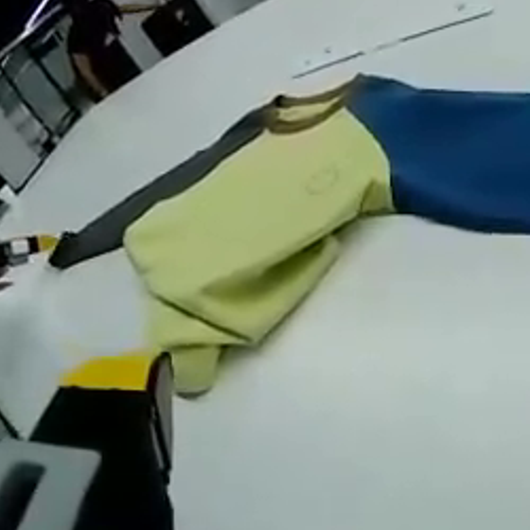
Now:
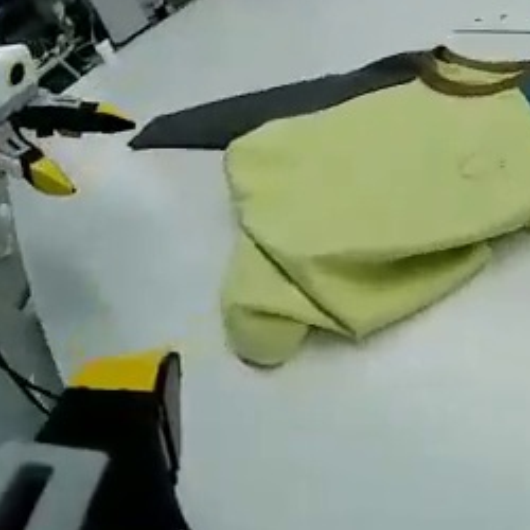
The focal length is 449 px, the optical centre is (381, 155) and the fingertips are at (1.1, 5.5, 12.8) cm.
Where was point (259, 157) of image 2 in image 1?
[152, 235]
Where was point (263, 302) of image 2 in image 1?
[178, 338]
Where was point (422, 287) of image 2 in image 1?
[293, 286]
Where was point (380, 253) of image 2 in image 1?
[250, 269]
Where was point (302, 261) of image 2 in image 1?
[194, 297]
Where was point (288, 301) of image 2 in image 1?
[196, 332]
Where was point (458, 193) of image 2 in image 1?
[306, 207]
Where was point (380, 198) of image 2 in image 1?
[246, 231]
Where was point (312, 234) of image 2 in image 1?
[198, 275]
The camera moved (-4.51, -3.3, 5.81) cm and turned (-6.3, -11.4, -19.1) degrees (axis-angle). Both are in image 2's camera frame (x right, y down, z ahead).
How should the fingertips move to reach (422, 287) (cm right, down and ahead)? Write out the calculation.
Match in image 1: (293, 286)
Lens distortion: small
Without the rotation = (293, 286) rotated by (6.3, 11.4, 19.1) degrees = (355, 212)
Parallax in y = 212 - 287 = -75 px
Pixels from centre = 212 - 155 = 57 px
Depth = (focal length * move down - pixels from centre * move ahead) / parallax = (449 * (-3.3) - 57 * 5.81) / (-75) = (-1481.7 - 331.17) / (-75) = -1812.87 / (-75) = 24.2 cm
Right of the camera: about 2.3 cm
Down from the camera: about 7.3 cm
Offset = (right, down, depth) - fingertips = (2.3, 7.3, 24.2) - (1.1, 5.5, 12.8) = (1.2, 1.8, 11.4) cm
Is that point where the fingertips would close? no
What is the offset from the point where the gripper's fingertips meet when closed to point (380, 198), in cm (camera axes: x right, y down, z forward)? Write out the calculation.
Match in image 1: (246, 231)
Lens distortion: too large to triangulate
Depth by eye: about 29.8 cm
Right of the camera = (x - centre x) * depth / focal length = (380 - 381) * 29.8 / 449 = -0.1 cm
Down from the camera = (y - centre y) * depth / focal length = (198 - 155) * 29.8 / 449 = 2.9 cm
Offset = (right, down, depth) - fingertips = (-0.1, 2.9, 29.8) - (1.1, 5.5, 12.8) = (-1.2, -2.6, 17.0) cm
Is that point where the fingertips would close? no
